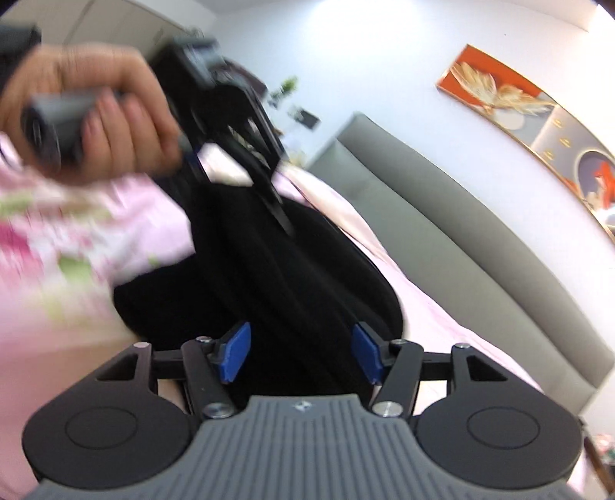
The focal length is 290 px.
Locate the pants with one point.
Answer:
(308, 292)

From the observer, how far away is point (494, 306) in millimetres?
961

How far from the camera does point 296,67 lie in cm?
165.2

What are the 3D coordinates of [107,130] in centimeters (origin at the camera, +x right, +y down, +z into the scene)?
(-11.2, -7.3, 12.2)

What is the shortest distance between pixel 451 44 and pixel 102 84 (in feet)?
5.926

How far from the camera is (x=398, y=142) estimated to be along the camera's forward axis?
1.267 m

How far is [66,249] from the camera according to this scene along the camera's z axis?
18.4cm

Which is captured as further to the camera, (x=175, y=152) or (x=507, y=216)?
(x=507, y=216)

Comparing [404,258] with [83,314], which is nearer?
[83,314]

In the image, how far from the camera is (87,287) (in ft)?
0.587

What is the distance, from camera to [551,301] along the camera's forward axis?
895 mm

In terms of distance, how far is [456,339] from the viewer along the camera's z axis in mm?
708

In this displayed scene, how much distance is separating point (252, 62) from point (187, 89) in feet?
7.217

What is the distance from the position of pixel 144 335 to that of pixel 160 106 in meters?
0.160

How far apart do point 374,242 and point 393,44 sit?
4.385 ft

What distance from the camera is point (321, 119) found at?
5.156 ft

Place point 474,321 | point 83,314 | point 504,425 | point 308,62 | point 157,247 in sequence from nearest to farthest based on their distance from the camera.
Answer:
point 504,425 < point 83,314 < point 157,247 < point 474,321 < point 308,62

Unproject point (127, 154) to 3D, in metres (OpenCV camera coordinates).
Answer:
(-0.106, -0.062, 0.140)
